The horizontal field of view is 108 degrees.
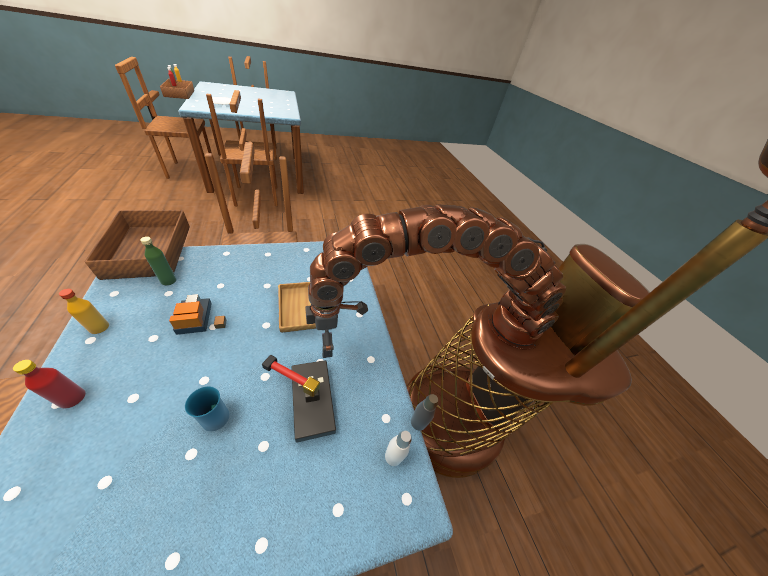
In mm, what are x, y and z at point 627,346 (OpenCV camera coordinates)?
(1952, 469, 2248)

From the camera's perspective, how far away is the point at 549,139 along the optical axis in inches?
162.68

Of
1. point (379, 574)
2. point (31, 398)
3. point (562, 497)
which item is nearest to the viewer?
point (31, 398)

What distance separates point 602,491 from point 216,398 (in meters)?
1.928

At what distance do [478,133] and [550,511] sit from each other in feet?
18.552

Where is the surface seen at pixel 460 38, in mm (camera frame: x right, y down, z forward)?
(1136, -3705, 4163)

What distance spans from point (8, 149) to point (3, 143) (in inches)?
7.28

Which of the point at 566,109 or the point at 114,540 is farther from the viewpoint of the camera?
the point at 566,109

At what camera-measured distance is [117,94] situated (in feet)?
11.925

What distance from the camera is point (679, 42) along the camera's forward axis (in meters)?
2.715

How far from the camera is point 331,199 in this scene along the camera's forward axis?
3179 millimetres

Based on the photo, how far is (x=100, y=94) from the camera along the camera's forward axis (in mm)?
3595

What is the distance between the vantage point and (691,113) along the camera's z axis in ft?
8.783

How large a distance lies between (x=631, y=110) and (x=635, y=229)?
4.353 feet

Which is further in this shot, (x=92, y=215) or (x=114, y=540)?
(x=92, y=215)

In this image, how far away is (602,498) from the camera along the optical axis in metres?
1.459

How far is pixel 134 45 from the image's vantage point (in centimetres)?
337.0

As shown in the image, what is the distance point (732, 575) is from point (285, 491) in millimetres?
2150

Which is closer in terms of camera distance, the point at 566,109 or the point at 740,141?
the point at 740,141

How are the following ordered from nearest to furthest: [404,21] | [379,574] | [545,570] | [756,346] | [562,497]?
[379,574], [545,570], [562,497], [756,346], [404,21]

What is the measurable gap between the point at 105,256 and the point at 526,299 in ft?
4.862

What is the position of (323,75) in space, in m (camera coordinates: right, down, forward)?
(-0.873, -3.065, 4.043)

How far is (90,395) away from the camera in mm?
770
